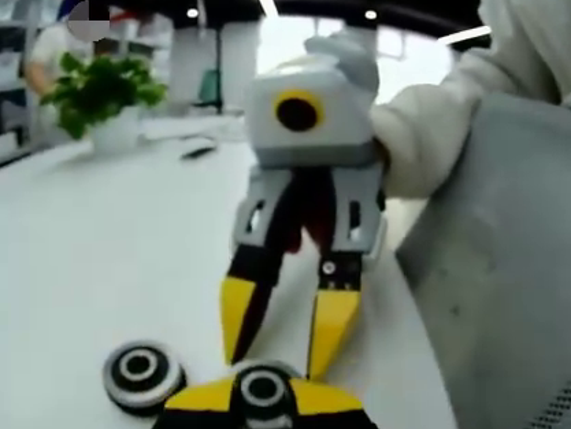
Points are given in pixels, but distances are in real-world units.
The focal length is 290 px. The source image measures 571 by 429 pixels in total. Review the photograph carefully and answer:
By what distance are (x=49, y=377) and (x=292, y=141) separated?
203 mm

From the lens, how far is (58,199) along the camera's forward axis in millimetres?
372

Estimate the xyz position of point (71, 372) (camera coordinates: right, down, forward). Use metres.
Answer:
(-0.122, 0.089, 0.116)

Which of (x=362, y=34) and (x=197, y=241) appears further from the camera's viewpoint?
(x=362, y=34)

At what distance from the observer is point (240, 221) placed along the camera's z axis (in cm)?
17.9

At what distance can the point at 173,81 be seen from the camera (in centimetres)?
445.0

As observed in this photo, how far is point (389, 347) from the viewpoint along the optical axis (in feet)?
0.535

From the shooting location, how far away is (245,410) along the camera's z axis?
0.101 m

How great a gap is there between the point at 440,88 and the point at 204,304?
0.289 meters

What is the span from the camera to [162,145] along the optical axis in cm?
76.8

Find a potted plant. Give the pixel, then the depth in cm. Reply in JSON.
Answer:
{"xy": [102, 95], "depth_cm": 57.1}

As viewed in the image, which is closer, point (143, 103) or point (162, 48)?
point (143, 103)

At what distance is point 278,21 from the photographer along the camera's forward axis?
4350mm

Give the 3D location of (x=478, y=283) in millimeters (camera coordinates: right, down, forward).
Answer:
(150, 47, 183)

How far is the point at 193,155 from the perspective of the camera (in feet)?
2.003

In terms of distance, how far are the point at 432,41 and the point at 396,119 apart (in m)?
5.724

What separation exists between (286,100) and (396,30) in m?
5.617

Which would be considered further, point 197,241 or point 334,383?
point 197,241
